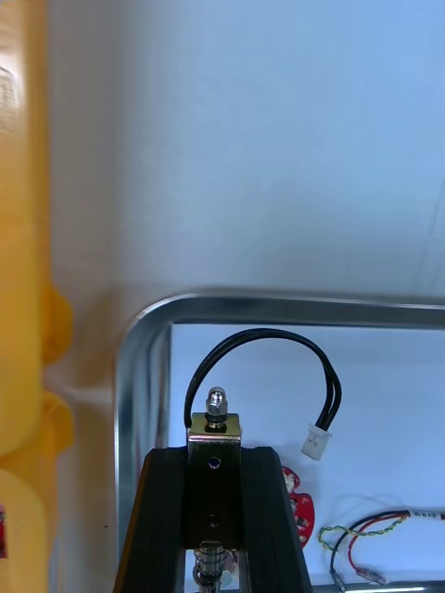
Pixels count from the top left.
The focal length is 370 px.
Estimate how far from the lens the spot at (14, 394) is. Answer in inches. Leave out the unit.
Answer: 5.2
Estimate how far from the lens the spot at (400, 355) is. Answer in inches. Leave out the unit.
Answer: 8.5
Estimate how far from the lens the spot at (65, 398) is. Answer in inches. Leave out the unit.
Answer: 8.2
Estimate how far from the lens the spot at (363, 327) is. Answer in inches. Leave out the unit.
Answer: 8.2
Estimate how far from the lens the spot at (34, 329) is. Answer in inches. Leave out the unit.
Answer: 4.9
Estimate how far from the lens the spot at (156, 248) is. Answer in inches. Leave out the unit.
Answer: 7.4
